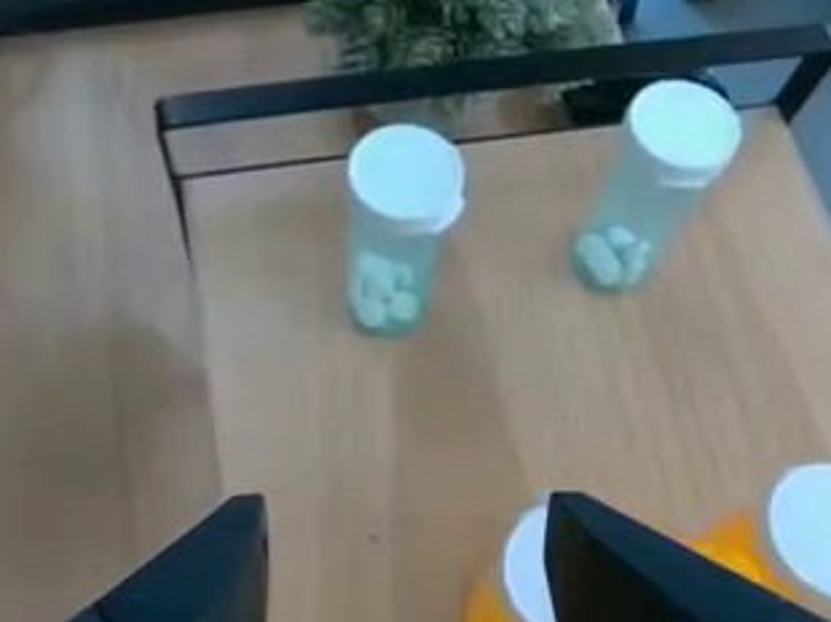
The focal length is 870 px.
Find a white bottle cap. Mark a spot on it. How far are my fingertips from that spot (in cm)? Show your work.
Where the fingertips would meet: pixel (423, 526), depth ≈ 10.9 cm
White bottle cap: pixel (408, 162), depth ≈ 19.6 cm
Forward = object depth − fingertip depth = 19.6 − 10.9 = 8.7 cm
Right of the fingertips ≈ 0.5 cm
Down from the fingertips ≈ -6.7 cm
Straight-line distance = √(forward² + right² + down²) = √(8.7² + 0.5² + (-6.7)²) = 11.0 cm
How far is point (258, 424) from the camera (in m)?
0.23
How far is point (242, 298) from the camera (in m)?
0.25
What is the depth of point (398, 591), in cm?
21.8
